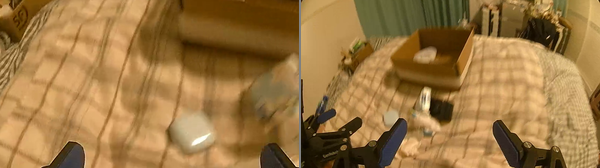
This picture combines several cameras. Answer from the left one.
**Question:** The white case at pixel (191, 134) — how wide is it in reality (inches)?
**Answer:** 2.1 in

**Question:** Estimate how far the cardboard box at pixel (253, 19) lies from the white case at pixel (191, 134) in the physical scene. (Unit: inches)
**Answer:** 6.5 in

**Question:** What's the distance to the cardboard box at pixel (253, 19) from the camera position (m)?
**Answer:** 0.255 m

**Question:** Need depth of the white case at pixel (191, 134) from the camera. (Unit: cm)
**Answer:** 24.8 cm

